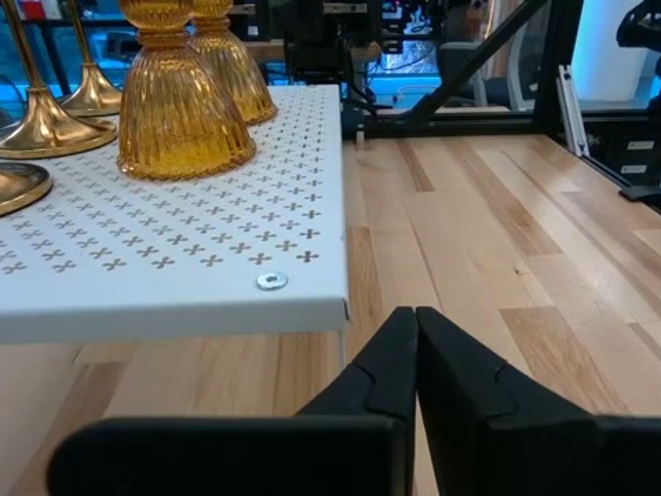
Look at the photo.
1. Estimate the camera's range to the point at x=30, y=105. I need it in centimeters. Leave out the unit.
27.6
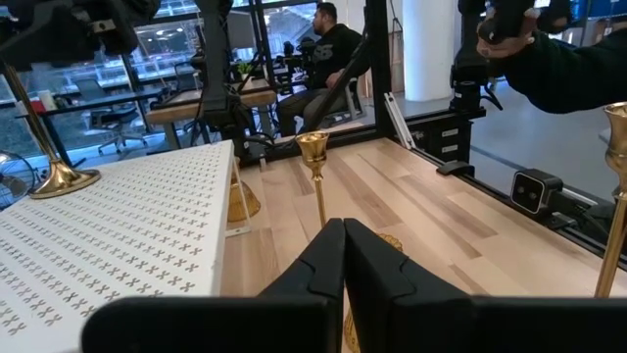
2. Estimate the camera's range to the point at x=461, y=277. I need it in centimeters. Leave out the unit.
33.2
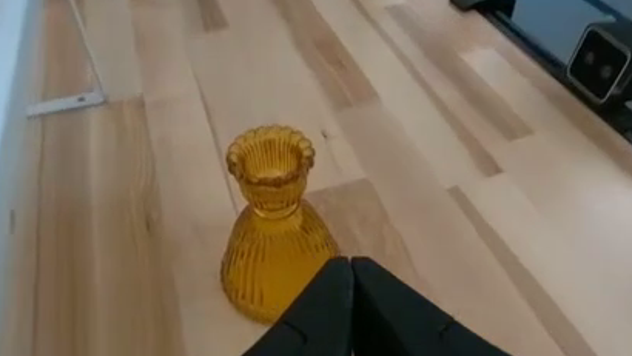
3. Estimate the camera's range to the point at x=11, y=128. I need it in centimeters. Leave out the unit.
17.2
